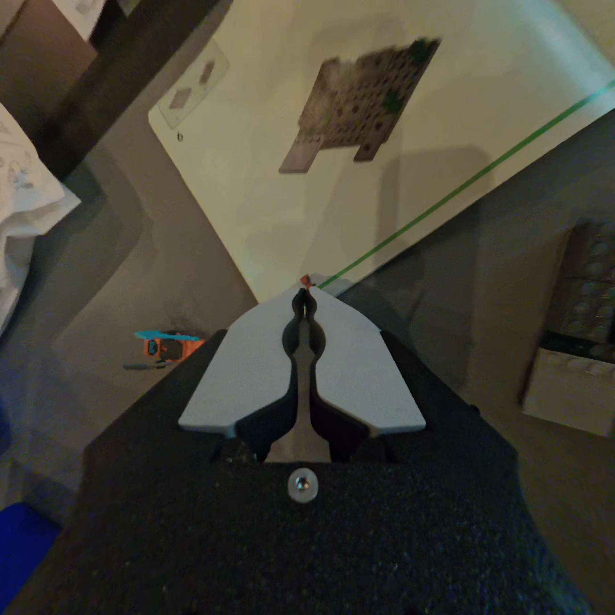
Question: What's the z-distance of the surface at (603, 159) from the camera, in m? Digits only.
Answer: 0.114

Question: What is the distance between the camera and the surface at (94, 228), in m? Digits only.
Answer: 0.197

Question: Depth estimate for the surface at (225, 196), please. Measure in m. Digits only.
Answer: 0.165

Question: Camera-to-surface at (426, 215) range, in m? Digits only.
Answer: 0.127

